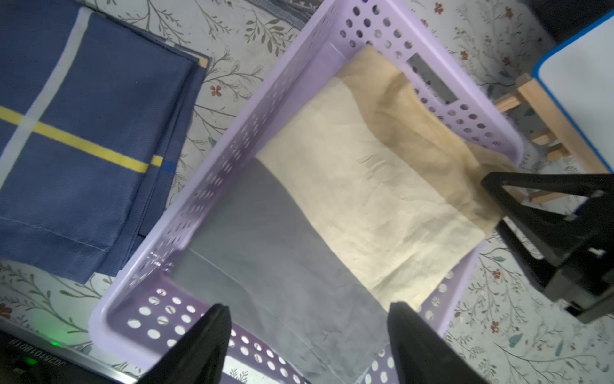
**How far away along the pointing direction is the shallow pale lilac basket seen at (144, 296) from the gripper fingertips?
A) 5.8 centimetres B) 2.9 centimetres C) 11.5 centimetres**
A

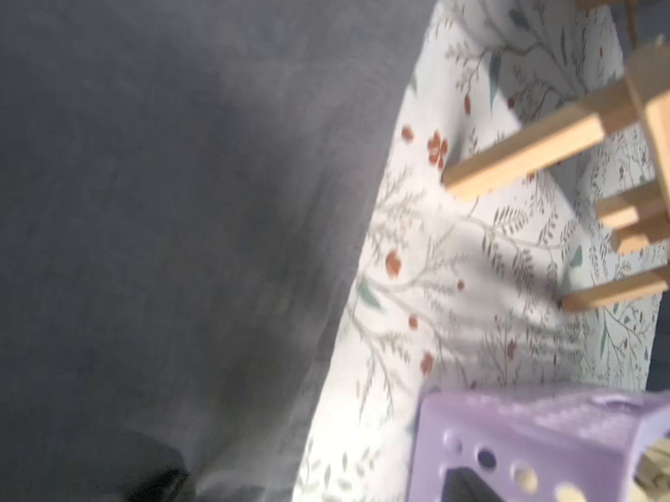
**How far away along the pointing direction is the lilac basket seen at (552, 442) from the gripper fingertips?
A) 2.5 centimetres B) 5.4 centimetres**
A

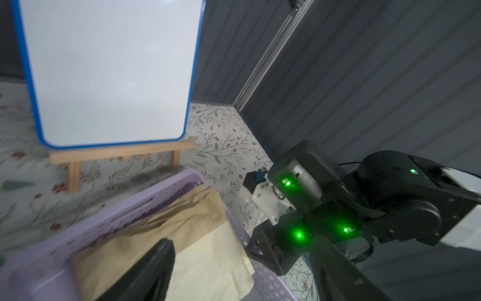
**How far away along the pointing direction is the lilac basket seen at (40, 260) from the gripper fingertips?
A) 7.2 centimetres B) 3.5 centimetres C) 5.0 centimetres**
C

